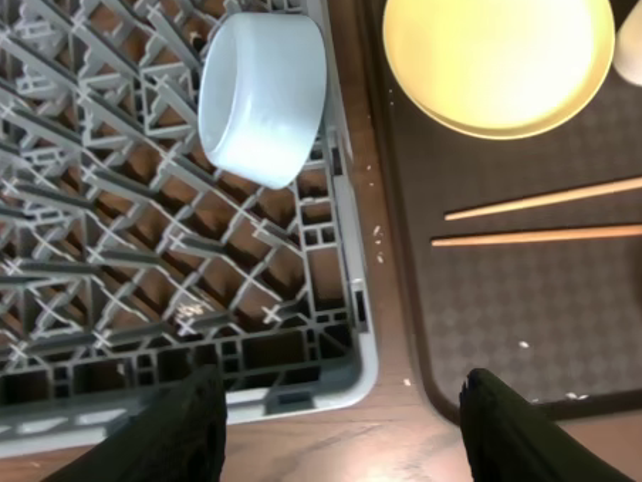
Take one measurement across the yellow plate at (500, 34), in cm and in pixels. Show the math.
Real span ≈ 18.0 cm
Edges: (387, 54), (611, 54)
Apparent span = 611 - 387 = 224 px
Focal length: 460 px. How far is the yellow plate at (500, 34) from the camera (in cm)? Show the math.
Depth = focal length × real span / apparent span = 460 × 18.0 / 224 = 37.0 cm
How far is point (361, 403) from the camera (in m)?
0.359
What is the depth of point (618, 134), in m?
0.375
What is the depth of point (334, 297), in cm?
35.7
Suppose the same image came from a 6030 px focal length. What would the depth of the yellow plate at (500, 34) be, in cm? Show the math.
Depth = focal length × real span / apparent span = 6030 × 18.0 / 224 = 484.6 cm
